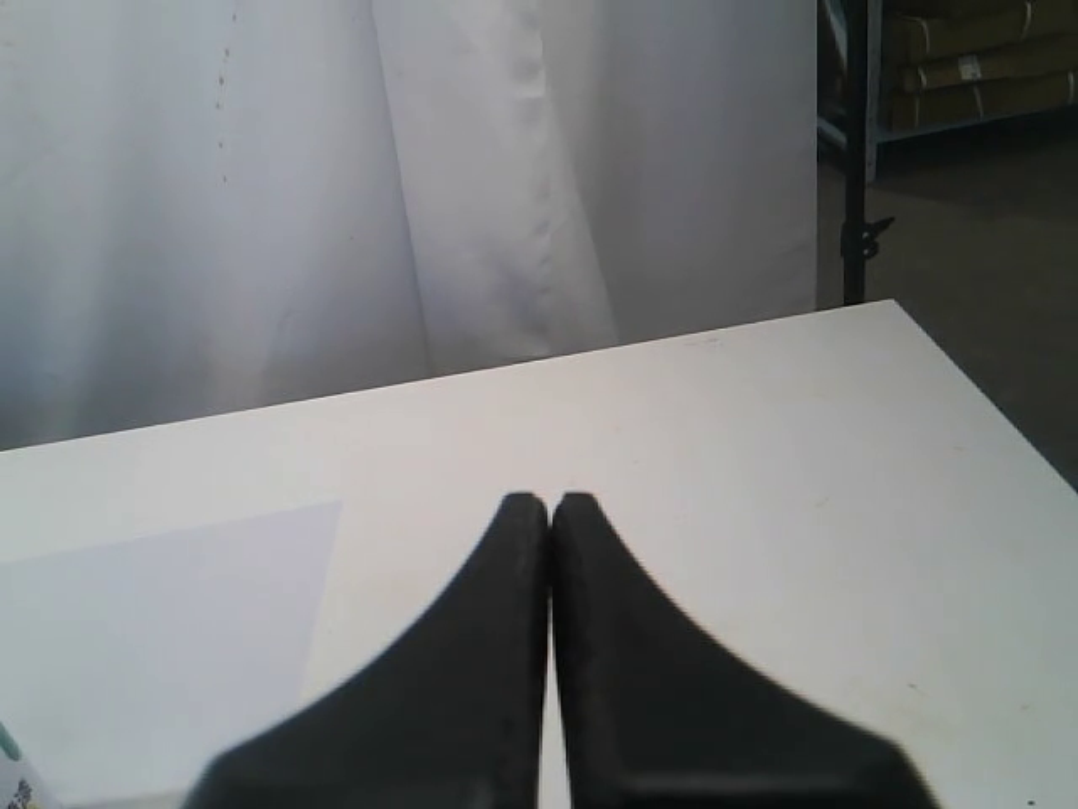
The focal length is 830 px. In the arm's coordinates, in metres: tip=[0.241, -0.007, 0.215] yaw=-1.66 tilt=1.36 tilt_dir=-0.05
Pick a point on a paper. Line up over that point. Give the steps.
Paper: pixel (155, 649)
Going straight down, the gripper lands: below the picture
Offset right in the picture ~ -0.244 m
Offset up in the picture ~ 0.221 m
Picture right, in the arm's axes = (cos(yaw), sin(yaw)) = (cos(-1.66), sin(-1.66)) = (-0.089, -0.996)
Picture up, in the arm's axes = (-sin(yaw), cos(yaw)) = (0.996, -0.089)
Move = offset right * picture right + offset up * picture up = -0.244 * (-0.089, -0.996) + 0.221 * (0.996, -0.089) = (0.242, 0.223) m
Target = tip + move = (0.241, -0.007) + (0.242, 0.223) = (0.483, 0.216) m
Length of the move = sqrt(0.242**2 + 0.223**2) = 0.329 m
Lined up before the move (within 0.02 m)? 0.329 >= 0.02, so no
